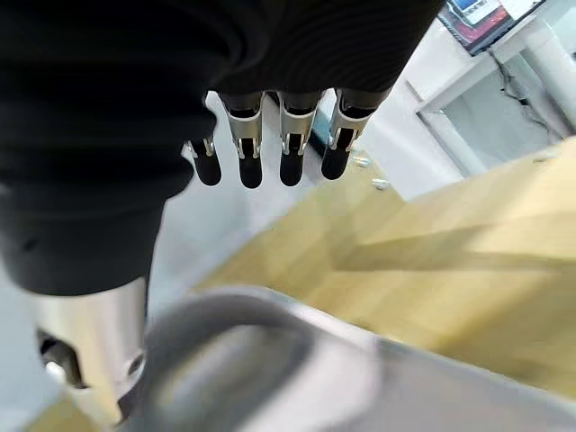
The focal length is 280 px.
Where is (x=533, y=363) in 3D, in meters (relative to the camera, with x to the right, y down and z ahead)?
(0.084, 0.043, 0.091)

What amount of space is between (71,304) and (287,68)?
2.85 inches

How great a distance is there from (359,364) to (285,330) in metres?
0.048

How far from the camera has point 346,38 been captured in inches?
2.51

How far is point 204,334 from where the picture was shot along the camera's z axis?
0.572 ft

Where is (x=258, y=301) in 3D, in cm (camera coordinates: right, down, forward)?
(-0.9, 4.1, 16.1)

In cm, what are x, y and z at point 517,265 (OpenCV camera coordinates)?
(11.3, 1.7, 13.2)

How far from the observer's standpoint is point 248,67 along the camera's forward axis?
0.221 feet

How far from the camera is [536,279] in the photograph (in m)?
0.117

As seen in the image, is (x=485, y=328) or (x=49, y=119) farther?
(x=485, y=328)

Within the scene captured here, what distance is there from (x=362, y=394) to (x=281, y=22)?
120 millimetres

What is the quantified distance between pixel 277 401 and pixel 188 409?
2.13 inches

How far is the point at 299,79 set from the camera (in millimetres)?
75

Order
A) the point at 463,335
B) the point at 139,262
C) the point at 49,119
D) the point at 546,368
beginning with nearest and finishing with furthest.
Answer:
the point at 49,119 → the point at 139,262 → the point at 546,368 → the point at 463,335

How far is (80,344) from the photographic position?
6.3 cm

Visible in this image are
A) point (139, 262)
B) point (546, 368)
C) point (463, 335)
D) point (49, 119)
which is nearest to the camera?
point (49, 119)

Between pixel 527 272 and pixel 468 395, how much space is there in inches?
2.88

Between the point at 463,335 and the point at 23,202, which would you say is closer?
the point at 23,202

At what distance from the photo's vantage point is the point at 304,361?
139 millimetres

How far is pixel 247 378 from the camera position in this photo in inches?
6.19

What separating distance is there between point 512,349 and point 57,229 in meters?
0.140

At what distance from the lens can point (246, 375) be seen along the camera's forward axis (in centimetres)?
15.8
